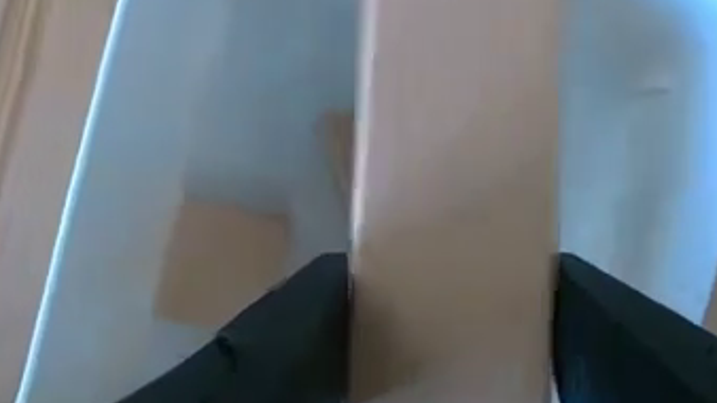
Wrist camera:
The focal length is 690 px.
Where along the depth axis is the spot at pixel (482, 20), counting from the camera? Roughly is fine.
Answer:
0.09 m.
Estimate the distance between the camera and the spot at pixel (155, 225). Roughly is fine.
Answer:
0.20 m.
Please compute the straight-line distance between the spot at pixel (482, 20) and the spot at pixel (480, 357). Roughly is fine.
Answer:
0.05 m.
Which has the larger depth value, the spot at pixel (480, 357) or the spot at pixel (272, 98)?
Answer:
The spot at pixel (272, 98).
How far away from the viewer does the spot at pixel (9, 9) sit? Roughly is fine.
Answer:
0.18 m.
